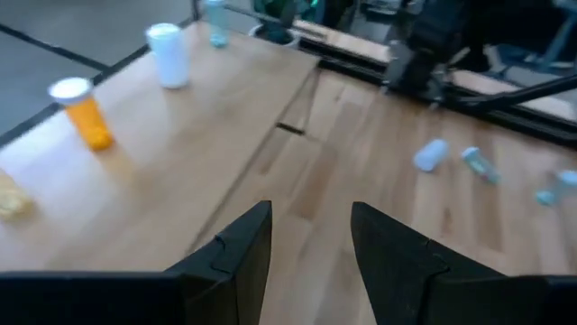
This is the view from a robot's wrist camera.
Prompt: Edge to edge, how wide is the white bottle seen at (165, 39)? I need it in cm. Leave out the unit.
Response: 3.2

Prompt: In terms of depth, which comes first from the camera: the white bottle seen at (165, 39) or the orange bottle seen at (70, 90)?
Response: orange bottle

